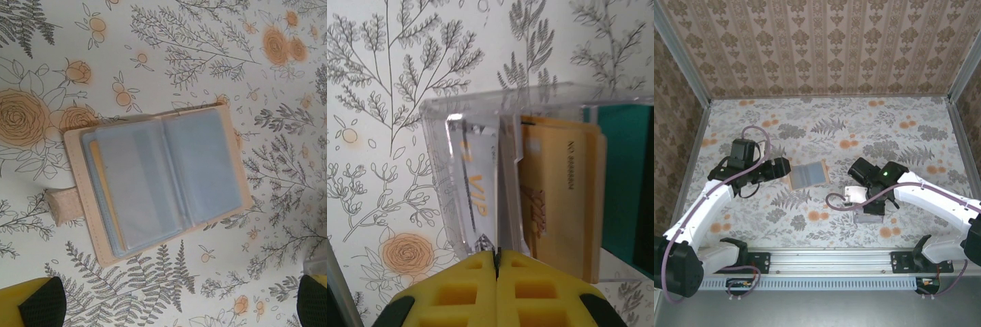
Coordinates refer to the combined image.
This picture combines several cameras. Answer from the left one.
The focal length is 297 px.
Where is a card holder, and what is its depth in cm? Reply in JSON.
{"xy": [192, 162], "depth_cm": 26.0}
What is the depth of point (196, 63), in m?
0.283
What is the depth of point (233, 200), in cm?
27.8
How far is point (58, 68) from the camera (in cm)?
21.6
